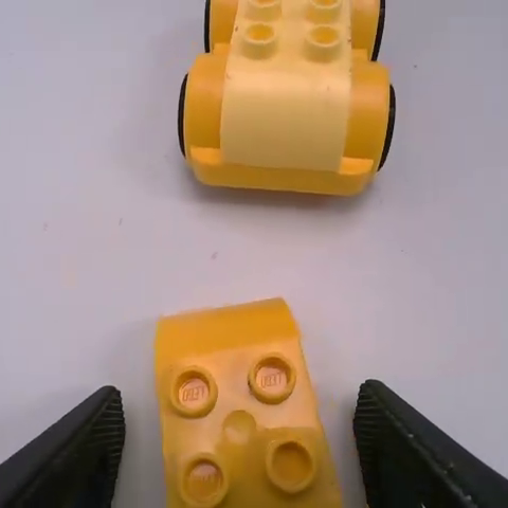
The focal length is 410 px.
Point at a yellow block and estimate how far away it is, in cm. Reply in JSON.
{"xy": [245, 445], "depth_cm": 7.8}
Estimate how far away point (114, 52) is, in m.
0.168
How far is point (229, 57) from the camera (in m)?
0.106
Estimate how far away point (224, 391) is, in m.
0.082
